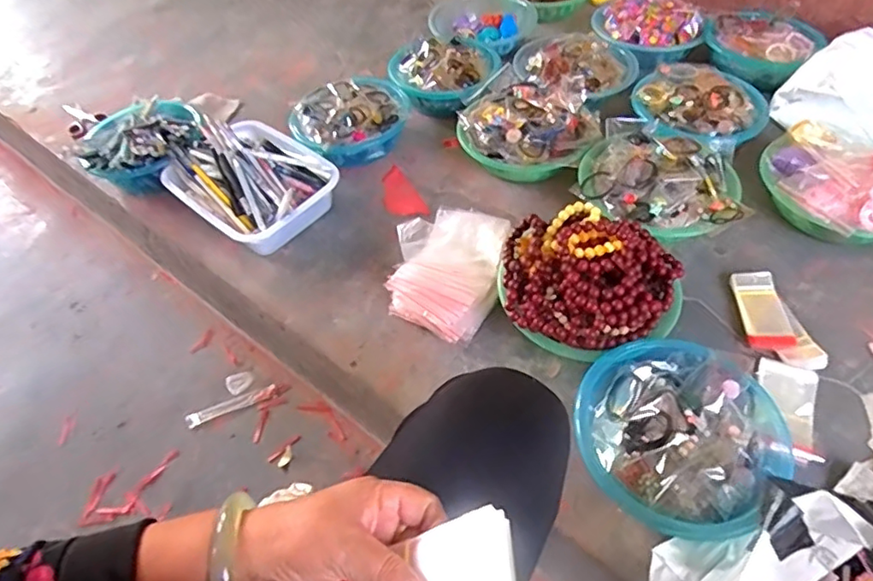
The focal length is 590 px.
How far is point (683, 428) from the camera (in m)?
0.638
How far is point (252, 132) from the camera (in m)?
0.960
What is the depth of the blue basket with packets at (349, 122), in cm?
112.0
